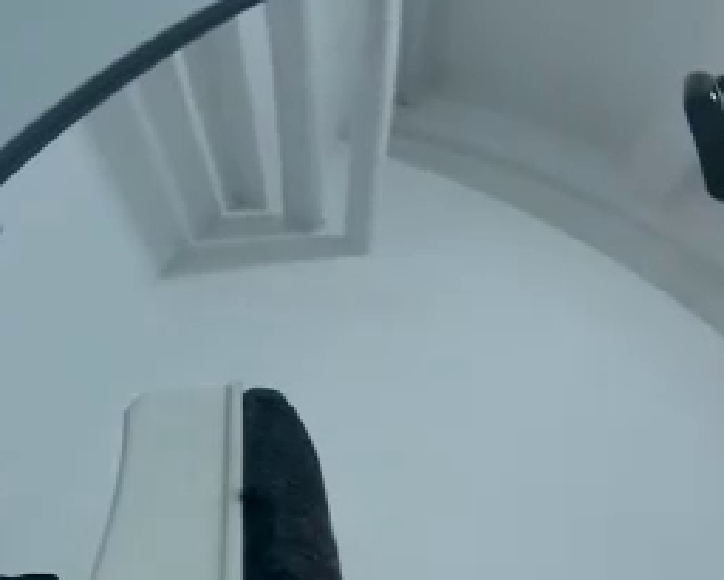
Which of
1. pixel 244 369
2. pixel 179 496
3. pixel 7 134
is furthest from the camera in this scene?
pixel 244 369

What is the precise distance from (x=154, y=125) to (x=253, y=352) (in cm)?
71.5

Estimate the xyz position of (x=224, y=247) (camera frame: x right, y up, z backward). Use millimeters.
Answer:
(-461, 161, -1470)

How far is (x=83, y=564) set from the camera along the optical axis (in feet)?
2.442

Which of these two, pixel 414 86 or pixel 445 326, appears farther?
pixel 414 86

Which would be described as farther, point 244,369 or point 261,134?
point 261,134

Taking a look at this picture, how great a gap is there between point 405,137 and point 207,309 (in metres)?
1.243

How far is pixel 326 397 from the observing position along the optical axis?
1.131 m

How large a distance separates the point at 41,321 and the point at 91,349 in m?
0.239

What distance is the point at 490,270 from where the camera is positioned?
4.852 ft

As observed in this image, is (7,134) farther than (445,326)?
No

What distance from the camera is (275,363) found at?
118.5 cm

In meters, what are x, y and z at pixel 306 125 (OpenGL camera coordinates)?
(-0.135, 0.462, -1.238)

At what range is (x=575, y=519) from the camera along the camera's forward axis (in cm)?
99.8

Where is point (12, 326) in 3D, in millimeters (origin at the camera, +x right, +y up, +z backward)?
(-873, -41, -858)

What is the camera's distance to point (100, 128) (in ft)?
3.193

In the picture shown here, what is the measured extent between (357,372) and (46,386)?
934mm

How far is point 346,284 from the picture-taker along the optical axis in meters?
1.391

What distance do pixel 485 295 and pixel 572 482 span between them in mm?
595

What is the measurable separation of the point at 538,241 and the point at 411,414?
84.1cm

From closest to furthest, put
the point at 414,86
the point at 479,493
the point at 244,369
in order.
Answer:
1. the point at 479,493
2. the point at 244,369
3. the point at 414,86

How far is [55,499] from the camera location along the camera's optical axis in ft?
2.748

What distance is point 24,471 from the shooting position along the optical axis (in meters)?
0.870
